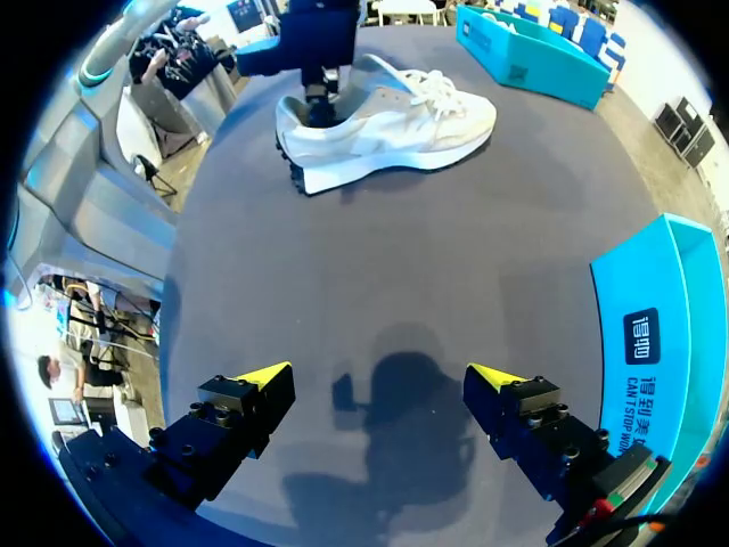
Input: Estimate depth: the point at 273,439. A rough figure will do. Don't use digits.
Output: eight inches
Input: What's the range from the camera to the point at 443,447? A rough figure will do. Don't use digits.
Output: eight inches
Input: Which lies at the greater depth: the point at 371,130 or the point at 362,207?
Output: the point at 362,207
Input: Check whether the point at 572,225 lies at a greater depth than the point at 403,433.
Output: yes
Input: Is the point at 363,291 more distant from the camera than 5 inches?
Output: yes
